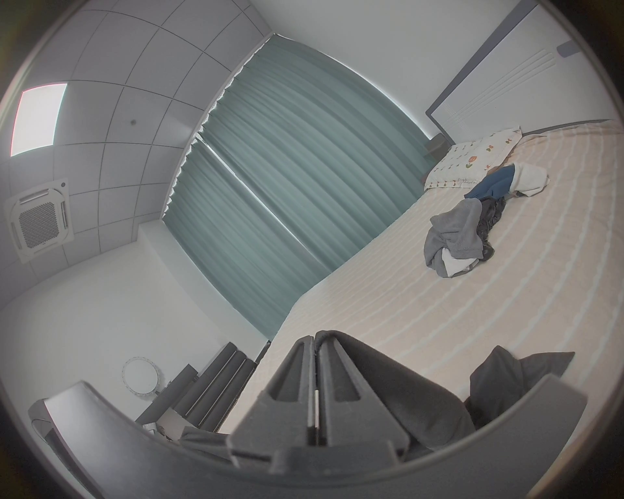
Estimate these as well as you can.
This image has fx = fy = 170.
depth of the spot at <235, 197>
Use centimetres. 190 centimetres.
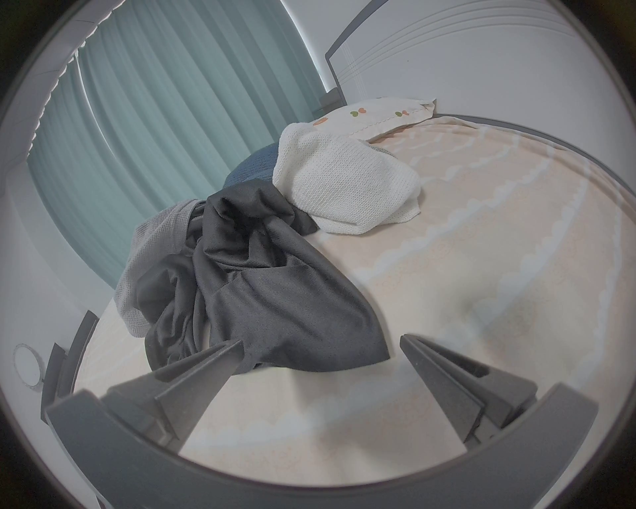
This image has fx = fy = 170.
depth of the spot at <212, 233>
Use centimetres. 15 centimetres.
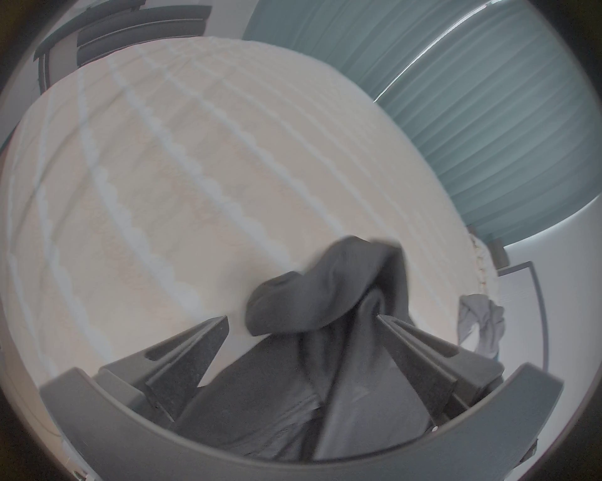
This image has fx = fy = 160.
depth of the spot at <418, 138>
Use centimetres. 94 centimetres.
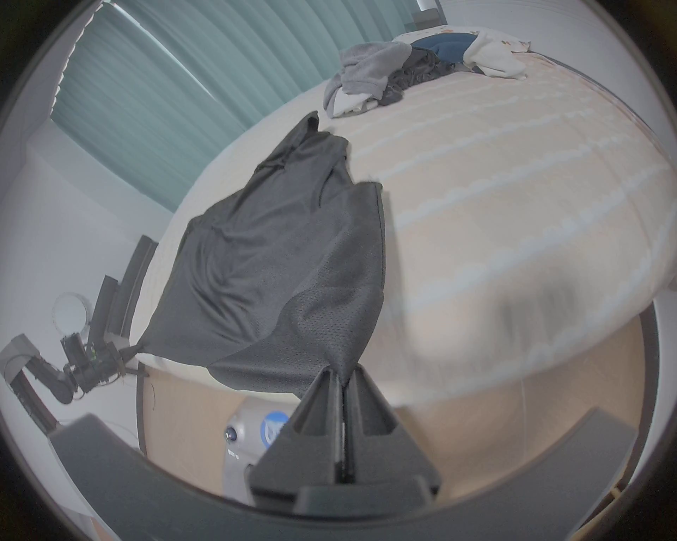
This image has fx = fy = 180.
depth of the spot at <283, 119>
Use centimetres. 61 centimetres.
